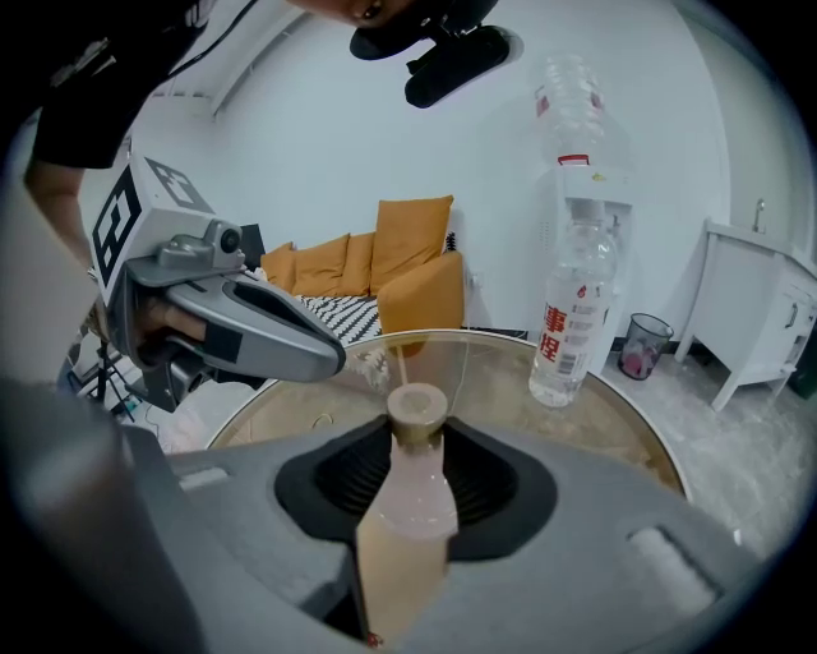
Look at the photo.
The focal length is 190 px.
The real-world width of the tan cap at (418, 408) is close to thirty-one millimetres.
